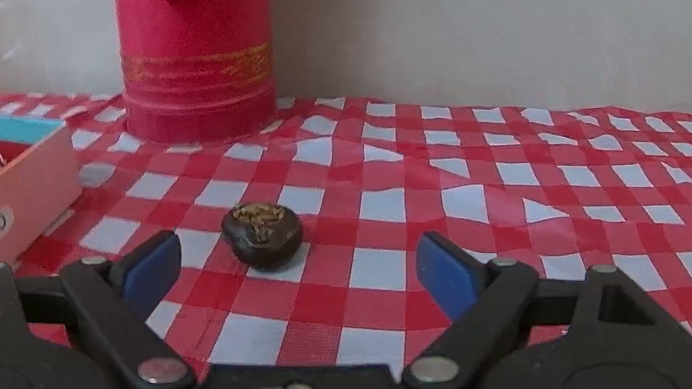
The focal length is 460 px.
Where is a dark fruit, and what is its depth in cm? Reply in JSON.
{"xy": [261, 233], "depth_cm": 24.6}
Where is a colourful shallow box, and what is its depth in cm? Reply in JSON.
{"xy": [0, 233], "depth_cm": 22.9}
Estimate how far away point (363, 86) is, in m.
0.516
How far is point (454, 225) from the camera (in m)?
0.277
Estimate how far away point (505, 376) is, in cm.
5.3
